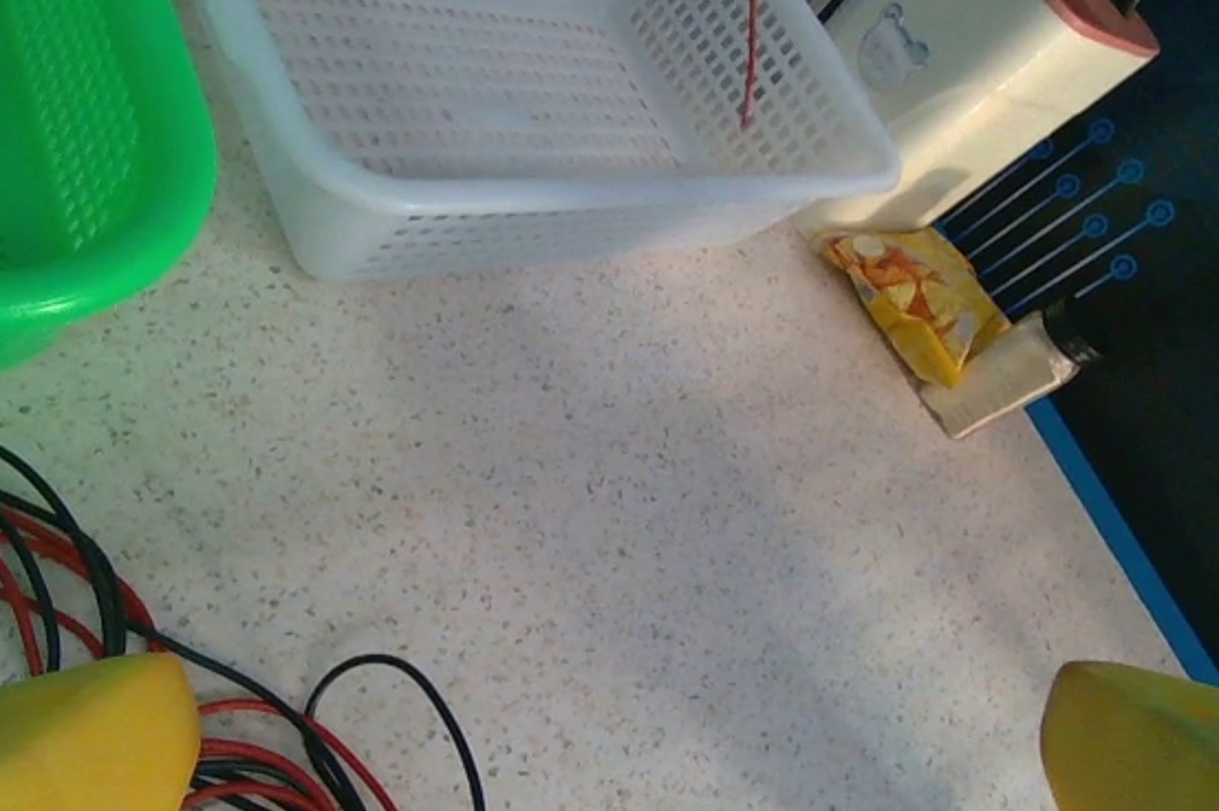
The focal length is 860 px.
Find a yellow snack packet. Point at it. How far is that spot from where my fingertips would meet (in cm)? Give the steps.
Where the fingertips would meet: at (615, 706), depth ≈ 9.3 cm
Yellow snack packet: at (920, 300), depth ≈ 53.6 cm
Ahead = object depth − fingertip depth = 53.6 − 9.3 = 44.3 cm
Right of the fingertips ≈ 19.7 cm
Down from the fingertips ≈ -9.1 cm
Distance = √(ahead² + right² + down²) = √(44.3² + 19.7² + (-9.1)²) = 49.3 cm
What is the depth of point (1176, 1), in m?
0.57
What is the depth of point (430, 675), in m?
0.31
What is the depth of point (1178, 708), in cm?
7.6
